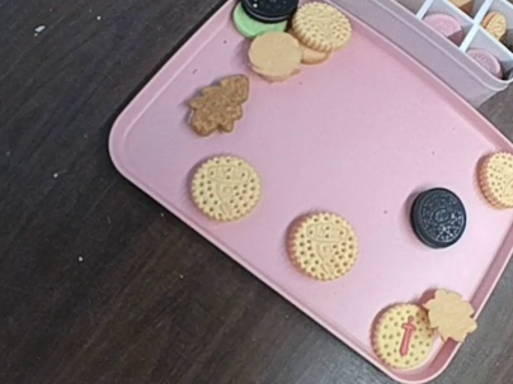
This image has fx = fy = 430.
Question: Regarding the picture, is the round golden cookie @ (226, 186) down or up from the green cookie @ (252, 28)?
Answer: down

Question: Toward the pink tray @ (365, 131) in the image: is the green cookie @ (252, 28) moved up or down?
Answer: down

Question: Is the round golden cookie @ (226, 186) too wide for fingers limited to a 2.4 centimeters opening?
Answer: yes

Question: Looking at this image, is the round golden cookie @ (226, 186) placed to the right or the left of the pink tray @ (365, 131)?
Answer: left

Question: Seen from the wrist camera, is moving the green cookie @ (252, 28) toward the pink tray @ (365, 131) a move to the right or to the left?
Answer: right

